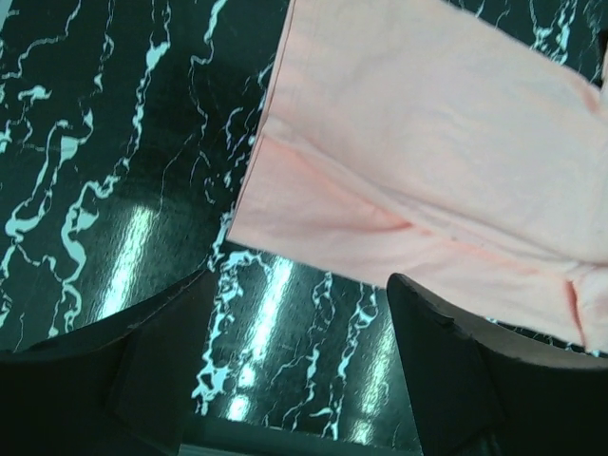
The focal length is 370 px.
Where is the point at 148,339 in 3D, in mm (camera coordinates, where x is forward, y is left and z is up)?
(88, 37, -26)

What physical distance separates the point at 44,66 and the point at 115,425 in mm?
337

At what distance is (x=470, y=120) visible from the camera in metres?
0.412

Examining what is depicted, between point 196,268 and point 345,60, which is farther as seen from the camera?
point 345,60

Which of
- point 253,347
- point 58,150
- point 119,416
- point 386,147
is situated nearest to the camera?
point 119,416

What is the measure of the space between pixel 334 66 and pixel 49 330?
0.353m

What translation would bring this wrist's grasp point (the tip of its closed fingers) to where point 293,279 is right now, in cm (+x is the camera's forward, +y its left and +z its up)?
(21.5, 1.0, -2.8)

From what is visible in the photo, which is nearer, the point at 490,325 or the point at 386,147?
the point at 490,325

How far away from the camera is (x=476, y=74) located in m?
0.412

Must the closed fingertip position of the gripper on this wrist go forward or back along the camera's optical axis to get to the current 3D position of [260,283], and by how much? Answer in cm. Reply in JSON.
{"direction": "forward", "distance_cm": 20.7}

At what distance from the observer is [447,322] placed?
91 millimetres

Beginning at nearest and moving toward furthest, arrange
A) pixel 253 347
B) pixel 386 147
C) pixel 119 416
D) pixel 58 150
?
pixel 119 416 < pixel 58 150 < pixel 253 347 < pixel 386 147

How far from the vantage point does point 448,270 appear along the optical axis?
407mm

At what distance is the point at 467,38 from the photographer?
40.7 cm

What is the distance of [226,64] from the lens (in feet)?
1.116

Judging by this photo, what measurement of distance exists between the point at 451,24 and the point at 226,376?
437mm

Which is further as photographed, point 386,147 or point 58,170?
point 386,147

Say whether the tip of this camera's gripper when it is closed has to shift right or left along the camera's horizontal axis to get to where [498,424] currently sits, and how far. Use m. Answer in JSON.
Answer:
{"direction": "right", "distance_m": 0.036}

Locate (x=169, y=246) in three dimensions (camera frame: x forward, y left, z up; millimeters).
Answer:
(333, 122, -13)

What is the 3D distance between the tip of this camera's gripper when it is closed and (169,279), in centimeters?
22.2

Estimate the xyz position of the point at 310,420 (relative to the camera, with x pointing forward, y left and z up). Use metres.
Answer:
(0.374, -0.005, -0.192)

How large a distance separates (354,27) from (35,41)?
28.4 centimetres

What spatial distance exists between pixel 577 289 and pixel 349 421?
0.330 meters

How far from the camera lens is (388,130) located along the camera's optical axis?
15.16 inches

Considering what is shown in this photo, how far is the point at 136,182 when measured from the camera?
323 millimetres

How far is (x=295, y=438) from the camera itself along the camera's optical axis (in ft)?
1.224
